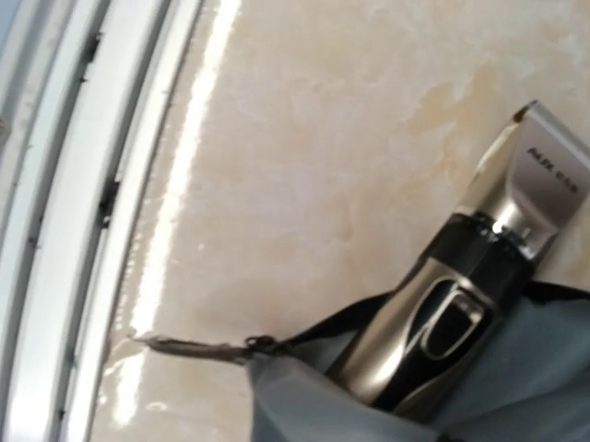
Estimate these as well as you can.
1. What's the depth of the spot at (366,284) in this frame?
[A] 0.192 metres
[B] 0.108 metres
[A] 0.192 metres
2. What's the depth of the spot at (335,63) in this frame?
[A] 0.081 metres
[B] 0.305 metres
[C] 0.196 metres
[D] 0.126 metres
[C] 0.196 metres
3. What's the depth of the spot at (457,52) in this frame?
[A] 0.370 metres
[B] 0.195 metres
[B] 0.195 metres
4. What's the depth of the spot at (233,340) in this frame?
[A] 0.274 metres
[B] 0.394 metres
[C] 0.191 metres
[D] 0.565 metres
[C] 0.191 metres
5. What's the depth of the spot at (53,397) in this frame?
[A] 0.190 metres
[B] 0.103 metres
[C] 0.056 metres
[A] 0.190 metres
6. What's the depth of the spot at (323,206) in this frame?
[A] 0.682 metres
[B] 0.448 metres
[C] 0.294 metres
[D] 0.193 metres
[D] 0.193 metres
